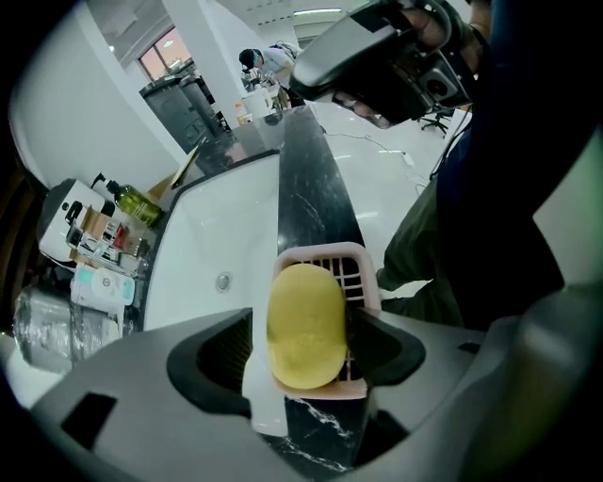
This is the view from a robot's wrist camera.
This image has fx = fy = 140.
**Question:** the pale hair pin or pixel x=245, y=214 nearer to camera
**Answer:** I don't see a pale hair pin.

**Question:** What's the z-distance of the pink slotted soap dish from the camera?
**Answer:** Around 11.9 centimeters

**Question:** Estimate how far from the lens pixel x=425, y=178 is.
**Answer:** Around 107.5 centimeters

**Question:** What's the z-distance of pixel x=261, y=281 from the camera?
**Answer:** Around 31.9 centimeters

